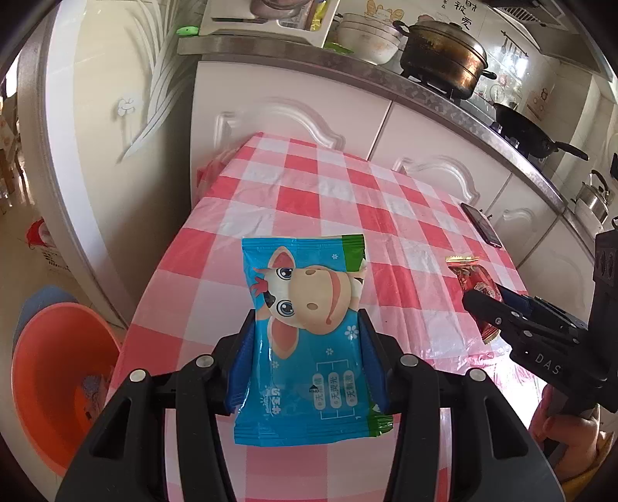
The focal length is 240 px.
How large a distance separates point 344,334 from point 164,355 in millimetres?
132

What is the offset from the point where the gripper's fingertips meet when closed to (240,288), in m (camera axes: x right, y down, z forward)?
(-0.060, -0.006, 0.067)

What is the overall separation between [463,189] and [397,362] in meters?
0.619

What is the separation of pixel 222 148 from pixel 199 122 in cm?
8.3

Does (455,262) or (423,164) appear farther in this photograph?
(423,164)

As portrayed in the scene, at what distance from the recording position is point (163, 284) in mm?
177

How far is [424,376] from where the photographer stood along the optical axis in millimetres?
66

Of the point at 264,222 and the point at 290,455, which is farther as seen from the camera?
the point at 264,222

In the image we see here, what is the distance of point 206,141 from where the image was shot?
1.480ft

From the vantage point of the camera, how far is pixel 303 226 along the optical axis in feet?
0.895

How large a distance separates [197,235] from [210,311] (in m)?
0.087

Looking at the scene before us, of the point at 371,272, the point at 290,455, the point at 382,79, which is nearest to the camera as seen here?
the point at 290,455

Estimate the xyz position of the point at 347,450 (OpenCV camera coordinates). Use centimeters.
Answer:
(2.7, 14.0, 12.6)

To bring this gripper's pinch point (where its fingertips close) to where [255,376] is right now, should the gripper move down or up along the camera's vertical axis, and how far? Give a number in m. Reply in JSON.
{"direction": "down", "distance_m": 0.020}

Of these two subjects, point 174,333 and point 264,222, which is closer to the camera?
point 174,333

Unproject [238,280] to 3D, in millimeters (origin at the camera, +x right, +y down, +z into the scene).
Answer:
(-63, 22, 203)

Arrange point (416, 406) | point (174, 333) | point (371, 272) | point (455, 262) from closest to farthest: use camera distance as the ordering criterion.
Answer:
point (416, 406) < point (174, 333) < point (455, 262) < point (371, 272)

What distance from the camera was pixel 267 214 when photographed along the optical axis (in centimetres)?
27.1

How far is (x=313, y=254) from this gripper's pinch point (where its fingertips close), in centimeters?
3.6

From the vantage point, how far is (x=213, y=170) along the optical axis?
1.514 ft

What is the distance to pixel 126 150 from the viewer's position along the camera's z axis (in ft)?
1.095

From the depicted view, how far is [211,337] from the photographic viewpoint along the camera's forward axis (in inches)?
6.36

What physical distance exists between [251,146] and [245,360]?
388 millimetres

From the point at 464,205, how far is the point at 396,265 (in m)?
0.365

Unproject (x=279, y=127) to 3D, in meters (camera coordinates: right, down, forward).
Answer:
(-0.065, -0.263, 0.438)

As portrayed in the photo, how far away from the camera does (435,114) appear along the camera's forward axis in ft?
1.256

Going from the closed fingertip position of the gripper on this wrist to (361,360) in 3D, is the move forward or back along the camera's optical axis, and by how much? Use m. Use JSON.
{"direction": "back", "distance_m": 0.028}
